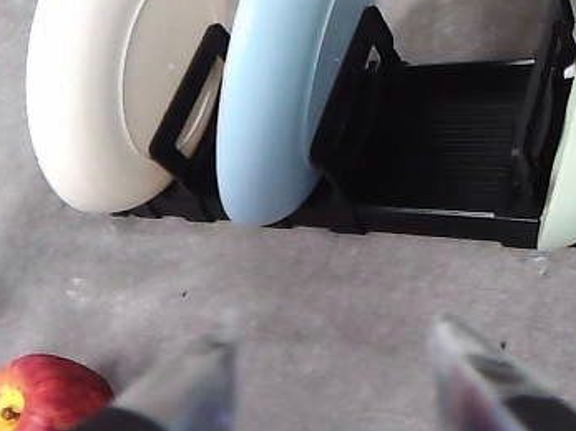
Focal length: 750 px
tool tip to the apple at (40, 410), in tool frame

left 0.161m, down 0.185m, forward 0.223m

gripper to the yellow plate at (118, 47): go left or go right?

left

In the photo, does the plate rack at (458, 153) appear to the left of the hand? Write 1 for yes and 0 for no.

0

how far ahead of the gripper tips is the plate rack at (458, 153) along its axis

0.299m

